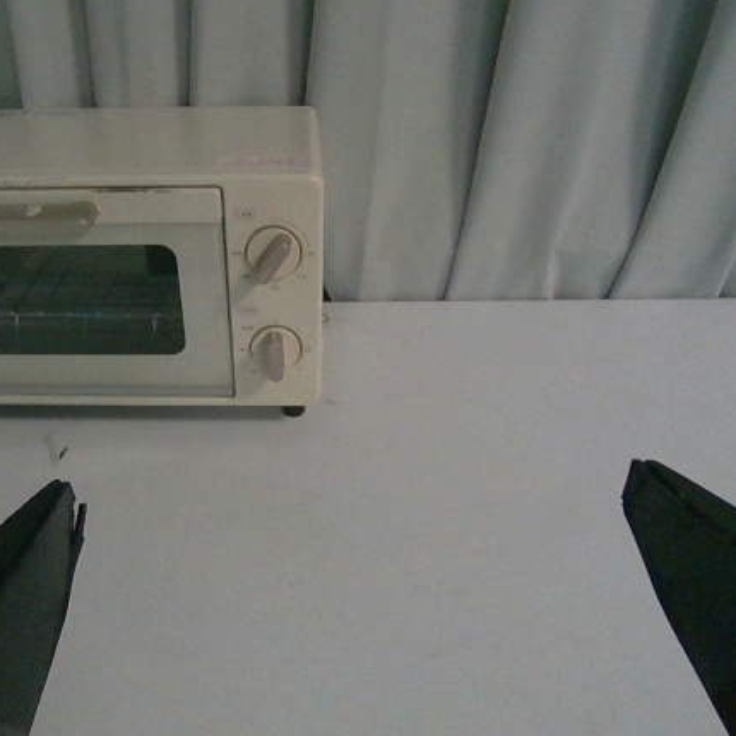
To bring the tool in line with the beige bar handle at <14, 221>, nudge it left.
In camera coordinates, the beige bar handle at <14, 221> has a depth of 0.374 meters.
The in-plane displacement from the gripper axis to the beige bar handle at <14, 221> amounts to 0.148 meters to the left and 0.064 meters down.
